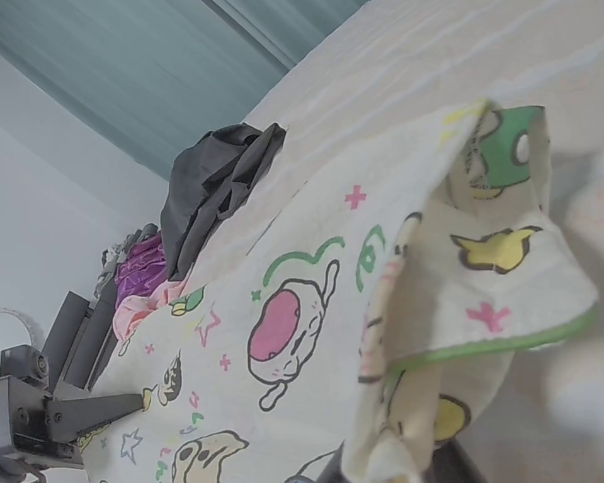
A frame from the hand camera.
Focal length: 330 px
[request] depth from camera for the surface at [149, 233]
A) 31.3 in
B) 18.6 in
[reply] A)
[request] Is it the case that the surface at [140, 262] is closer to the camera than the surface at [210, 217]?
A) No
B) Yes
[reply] A)
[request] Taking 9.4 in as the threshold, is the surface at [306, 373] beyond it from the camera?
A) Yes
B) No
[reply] B)
